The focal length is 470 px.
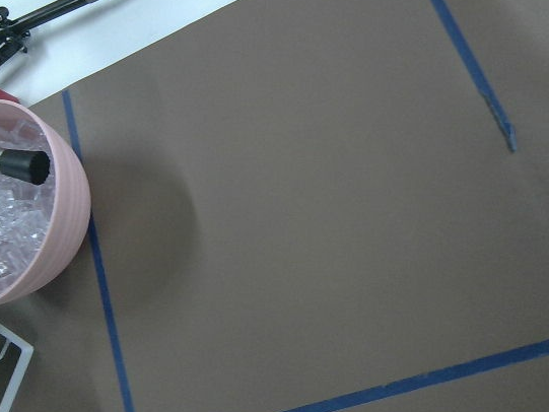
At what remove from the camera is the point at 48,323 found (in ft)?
1.592

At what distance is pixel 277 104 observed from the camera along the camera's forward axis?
0.452 metres

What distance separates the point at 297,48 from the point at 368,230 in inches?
7.52

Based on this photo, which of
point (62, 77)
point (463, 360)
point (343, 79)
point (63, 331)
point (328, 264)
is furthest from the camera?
point (62, 77)

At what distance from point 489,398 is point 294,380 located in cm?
14.9

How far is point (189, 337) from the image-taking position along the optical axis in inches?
17.14

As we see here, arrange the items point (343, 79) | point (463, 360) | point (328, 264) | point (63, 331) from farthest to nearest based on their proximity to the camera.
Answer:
point (63, 331), point (343, 79), point (328, 264), point (463, 360)

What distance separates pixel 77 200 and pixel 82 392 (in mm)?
192

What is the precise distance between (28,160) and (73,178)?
0.041m

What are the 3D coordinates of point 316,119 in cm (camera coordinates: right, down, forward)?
(3.8, -8.0, 43.8)

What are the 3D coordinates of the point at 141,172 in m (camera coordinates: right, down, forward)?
(-0.138, -0.035, 0.485)

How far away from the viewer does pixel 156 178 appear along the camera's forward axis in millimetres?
478

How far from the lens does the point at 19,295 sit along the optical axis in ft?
1.377

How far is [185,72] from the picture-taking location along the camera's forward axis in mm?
491

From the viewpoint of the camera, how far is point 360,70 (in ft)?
1.422

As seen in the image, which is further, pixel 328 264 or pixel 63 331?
pixel 63 331

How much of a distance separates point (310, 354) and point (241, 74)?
27.4 centimetres

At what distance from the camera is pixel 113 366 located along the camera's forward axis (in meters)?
0.453

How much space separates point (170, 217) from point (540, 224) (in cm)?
32.0

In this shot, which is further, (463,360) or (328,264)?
(328,264)

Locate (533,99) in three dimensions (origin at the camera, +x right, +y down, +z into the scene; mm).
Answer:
(207, -85, 384)

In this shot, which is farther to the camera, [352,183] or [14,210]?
[14,210]

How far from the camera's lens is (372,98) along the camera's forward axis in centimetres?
42.5
